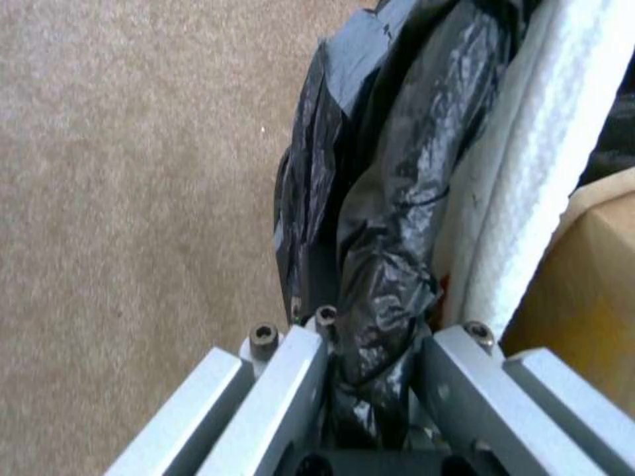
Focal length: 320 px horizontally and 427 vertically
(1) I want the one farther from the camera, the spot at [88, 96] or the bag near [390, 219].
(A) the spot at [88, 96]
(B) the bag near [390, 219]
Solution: A
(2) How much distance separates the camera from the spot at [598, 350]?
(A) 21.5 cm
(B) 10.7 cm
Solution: B
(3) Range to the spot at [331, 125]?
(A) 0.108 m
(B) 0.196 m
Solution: A
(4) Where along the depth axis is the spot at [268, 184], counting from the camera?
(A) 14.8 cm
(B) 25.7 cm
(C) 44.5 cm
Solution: C
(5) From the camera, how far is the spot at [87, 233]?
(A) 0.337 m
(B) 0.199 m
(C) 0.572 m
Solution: A
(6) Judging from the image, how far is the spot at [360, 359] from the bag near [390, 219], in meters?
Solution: 0.027 m
